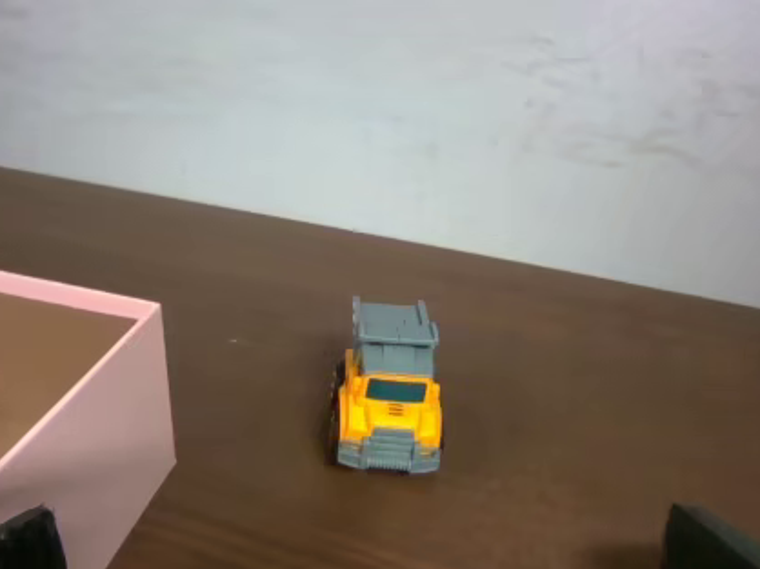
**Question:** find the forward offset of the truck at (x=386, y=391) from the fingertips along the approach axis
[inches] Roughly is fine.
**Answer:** 8 inches

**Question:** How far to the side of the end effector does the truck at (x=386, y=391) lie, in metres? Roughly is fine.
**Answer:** right 0.02 metres

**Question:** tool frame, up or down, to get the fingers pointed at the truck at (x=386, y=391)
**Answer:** down

